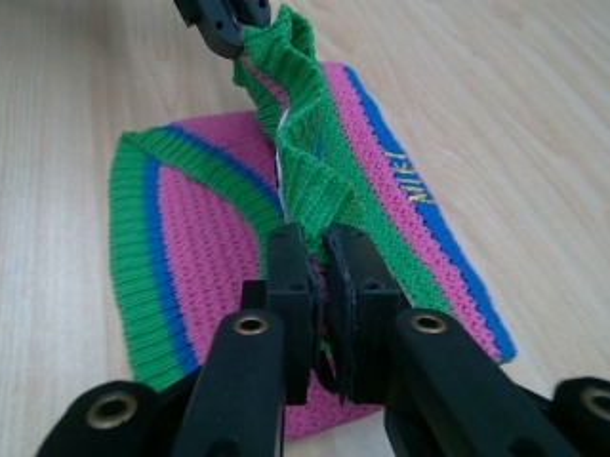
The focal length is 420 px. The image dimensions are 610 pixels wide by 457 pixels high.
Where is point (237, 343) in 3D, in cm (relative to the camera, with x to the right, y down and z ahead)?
(-1.1, 1.8, 6.5)

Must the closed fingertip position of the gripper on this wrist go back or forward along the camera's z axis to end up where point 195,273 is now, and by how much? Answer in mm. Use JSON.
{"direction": "forward", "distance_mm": 66}

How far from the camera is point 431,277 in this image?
0.637 feet

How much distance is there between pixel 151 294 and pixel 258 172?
0.081 metres

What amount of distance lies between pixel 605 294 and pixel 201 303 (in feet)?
0.651

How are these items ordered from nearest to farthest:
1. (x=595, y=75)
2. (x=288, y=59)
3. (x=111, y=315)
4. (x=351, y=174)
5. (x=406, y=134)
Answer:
1. (x=288, y=59)
2. (x=111, y=315)
3. (x=351, y=174)
4. (x=406, y=134)
5. (x=595, y=75)

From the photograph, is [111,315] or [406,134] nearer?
[111,315]

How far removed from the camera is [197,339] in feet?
0.532

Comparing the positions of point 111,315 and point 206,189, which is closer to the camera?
point 111,315

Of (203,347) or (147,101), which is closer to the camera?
(203,347)

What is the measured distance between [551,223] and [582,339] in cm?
6.6

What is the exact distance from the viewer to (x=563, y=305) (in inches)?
8.13

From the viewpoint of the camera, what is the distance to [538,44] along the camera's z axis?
343 mm

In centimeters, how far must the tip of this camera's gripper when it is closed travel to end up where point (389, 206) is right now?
11.0

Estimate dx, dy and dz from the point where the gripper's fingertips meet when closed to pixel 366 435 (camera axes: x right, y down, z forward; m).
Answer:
(0.021, 0.069, 0.043)

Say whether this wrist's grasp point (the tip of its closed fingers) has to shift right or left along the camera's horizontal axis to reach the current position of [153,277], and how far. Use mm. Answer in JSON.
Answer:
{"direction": "left", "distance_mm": 68}

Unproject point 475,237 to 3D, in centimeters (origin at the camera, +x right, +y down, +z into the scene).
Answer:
(8.8, 0.5, 22.1)

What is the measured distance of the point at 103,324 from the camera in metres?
0.161

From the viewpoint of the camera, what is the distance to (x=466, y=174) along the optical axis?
246 mm

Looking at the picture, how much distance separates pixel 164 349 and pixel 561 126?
0.933 ft

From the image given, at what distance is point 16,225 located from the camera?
17.8 centimetres

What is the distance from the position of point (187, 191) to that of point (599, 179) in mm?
246

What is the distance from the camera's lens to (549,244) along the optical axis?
0.743ft

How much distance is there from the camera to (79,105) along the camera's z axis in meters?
0.223

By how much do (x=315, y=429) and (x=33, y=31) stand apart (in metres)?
0.284

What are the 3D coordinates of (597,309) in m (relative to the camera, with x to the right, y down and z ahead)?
(0.142, 0.040, 0.209)

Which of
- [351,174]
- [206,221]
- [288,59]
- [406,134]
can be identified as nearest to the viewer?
[288,59]
